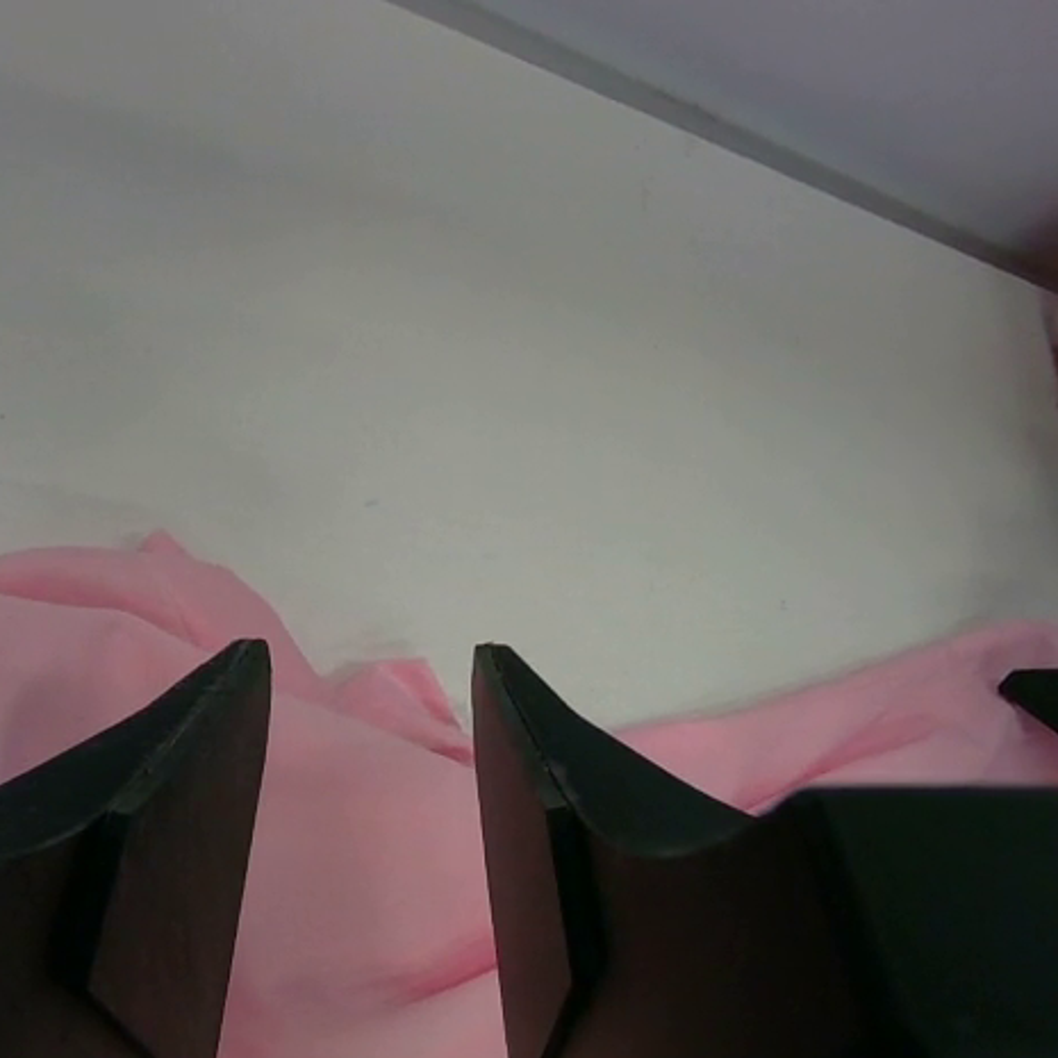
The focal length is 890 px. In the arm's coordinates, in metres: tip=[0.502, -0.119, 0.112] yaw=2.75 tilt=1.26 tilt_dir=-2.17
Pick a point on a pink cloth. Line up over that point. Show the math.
Pink cloth: pixel (10, 658)
Spot straight below the gripper: (184, 721)
Error right in the picture: about -0.042 m
Error up in the picture: about 0.011 m
Picture right, in the arm's axes = (cos(yaw), sin(yaw)) = (cos(2.75), sin(2.75)) = (-0.924, 0.382)
Picture up, in the arm's axes = (-sin(yaw), cos(yaw)) = (-0.382, -0.924)
Move = error right * picture right + error up * picture up = -0.042 * (-0.924, 0.382) + 0.011 * (-0.382, -0.924) = (0.035, -0.026) m
Target = tip + move = (0.502, -0.119) + (0.035, -0.026) = (0.537, -0.145) m
Distance to move = sqrt(0.035^2 + (-0.026)^2) = 0.044 m
Lined up before moving (within 0.02 m)? 0.044 >= 0.02, so no
